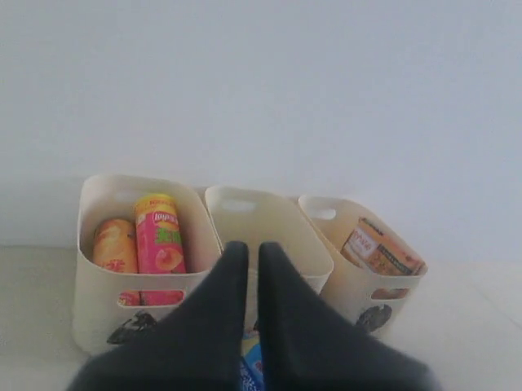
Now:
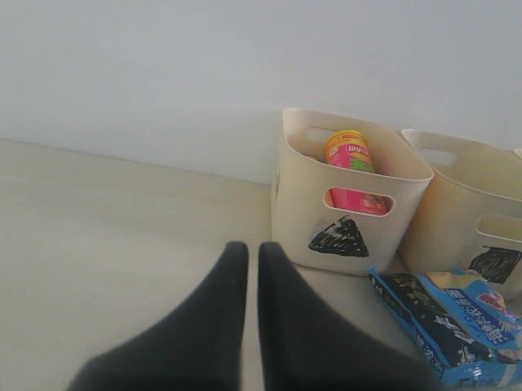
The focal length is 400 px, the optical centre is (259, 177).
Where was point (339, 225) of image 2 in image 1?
[136, 319]
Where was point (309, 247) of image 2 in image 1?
[108, 342]
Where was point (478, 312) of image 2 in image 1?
[252, 381]
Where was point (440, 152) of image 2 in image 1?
[241, 203]
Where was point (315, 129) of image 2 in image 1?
[123, 192]
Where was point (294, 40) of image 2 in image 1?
[90, 113]
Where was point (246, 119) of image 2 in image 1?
[44, 188]
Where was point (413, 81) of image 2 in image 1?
[212, 147]
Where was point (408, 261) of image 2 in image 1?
hidden
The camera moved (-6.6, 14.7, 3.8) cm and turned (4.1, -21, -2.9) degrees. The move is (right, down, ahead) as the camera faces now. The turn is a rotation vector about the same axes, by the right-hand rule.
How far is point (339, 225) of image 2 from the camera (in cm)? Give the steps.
Match in image 1: (136, 319)
Lens distortion: small
Without the rotation = (136, 319) rotated by (-4.1, 21, 2.9) degrees = (278, 342)
Disparity in y = 342 - 225 = 117 px
Pixels from centre = 342 - 177 = 165 px
Depth = (focal length * move down - pixels from centre * move ahead) / disparity = (400 * 14.7 - 165 * 3.8) / 117 = (5880 - 627) / 117 = 5253 / 117 = 44.9 cm
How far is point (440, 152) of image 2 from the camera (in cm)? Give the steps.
Match in image 1: (241, 203)
Lens distortion: small
Without the rotation = (241, 203) rotated by (-4.1, 21, 2.9) degrees = (390, 237)
Disparity in y = 237 - 152 = 85 px
Pixels from centre = 237 - 177 = 60 px
Depth = (focal length * move down - pixels from centre * move ahead) / disparity = (400 * 14.7 - 60 * 3.8) / 85 = (5880 - 228) / 85 = 5652 / 85 = 66.5 cm
